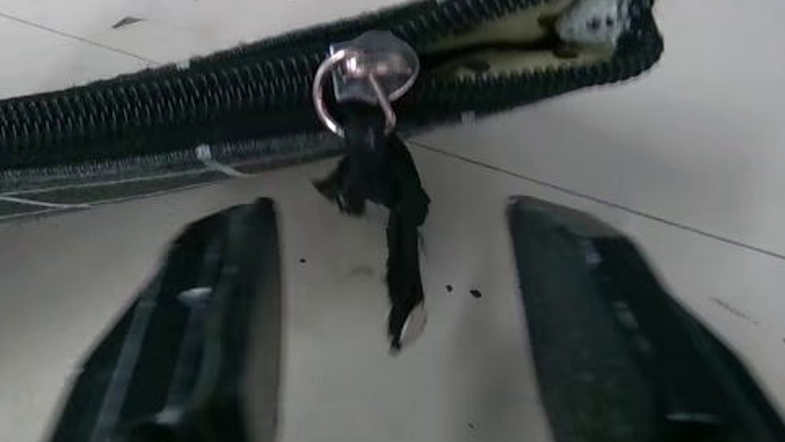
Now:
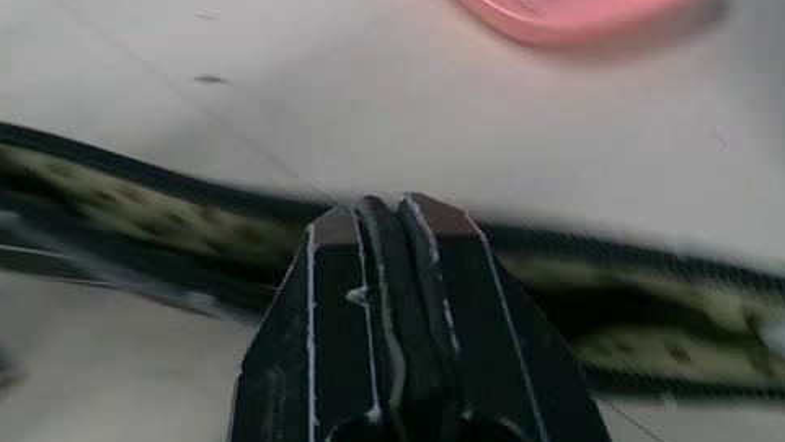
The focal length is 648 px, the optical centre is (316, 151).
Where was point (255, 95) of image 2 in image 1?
[176, 21]
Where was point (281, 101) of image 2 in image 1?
[206, 19]
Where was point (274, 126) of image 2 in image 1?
[205, 45]
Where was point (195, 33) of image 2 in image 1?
out of view
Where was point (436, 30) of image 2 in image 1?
out of view
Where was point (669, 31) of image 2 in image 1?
out of view
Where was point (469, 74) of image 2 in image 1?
out of view
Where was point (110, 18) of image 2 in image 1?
out of view
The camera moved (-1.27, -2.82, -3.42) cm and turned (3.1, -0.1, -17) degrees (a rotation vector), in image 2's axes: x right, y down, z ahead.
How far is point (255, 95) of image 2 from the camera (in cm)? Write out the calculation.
Same point in image 1: (176, 21)
Lens distortion: small
Corrected for the turn = (176, 21) rotated by (-3.1, 0.1, 17) degrees = (217, 22)
Parallax in y = 22 − 95 = -73 px
Pixels from centre = 22 − 151 = -129 px
Depth = (focal length × move down − pixels from centre × move ahead) ÷ parallax = (648 × (-2.82) − (-129) × (-3.42)) ÷ (-73) = (-1827.36 − 441.18) ÷ (-73) = -2268.54 ÷ (-73) = 31.1 cm
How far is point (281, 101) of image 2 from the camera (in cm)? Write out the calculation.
Same point in image 1: (206, 19)
Lens distortion: small
Corrected for the turn = (206, 19) rotated by (-3.1, 0.1, 17) degrees = (246, 29)
Parallax in y = 29 − 101 = -72 px
Pixels from centre = 29 − 151 = -122 px
Depth = (focal length × move down − pixels from centre × move ahead) ÷ parallax = (648 × (-2.82) − (-122) × (-3.42)) ÷ (-72) = (-1827.36 − 417.24) ÷ (-72) = -2244.6 ÷ (-72) = 31.2 cm
